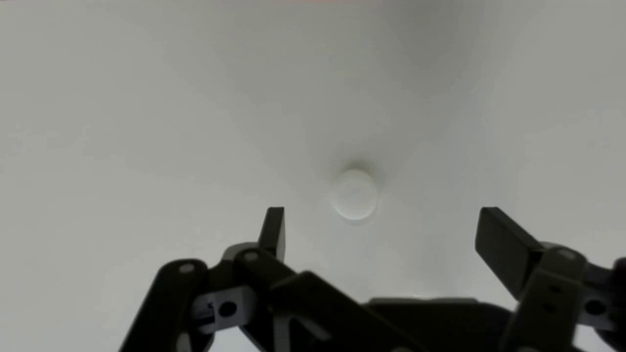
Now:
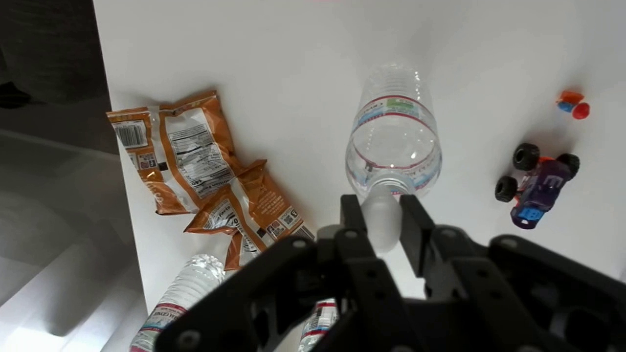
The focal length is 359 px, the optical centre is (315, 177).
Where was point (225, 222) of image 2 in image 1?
out of view
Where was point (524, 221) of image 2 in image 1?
out of view
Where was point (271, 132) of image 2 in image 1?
out of view
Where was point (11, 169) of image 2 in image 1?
out of view
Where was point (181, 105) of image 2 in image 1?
out of view
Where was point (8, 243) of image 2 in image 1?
out of view
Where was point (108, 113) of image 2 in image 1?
out of view
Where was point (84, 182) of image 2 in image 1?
out of view
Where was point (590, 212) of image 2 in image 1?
out of view
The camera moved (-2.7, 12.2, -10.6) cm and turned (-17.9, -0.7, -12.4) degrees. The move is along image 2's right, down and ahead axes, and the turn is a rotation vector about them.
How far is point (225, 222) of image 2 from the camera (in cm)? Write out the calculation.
In image 1: out of view, so can't triangulate
Estimated depth ≈ 41.7 cm
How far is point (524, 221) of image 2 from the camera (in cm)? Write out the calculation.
In image 1: out of view, so can't triangulate
Estimated depth ≈ 36.0 cm
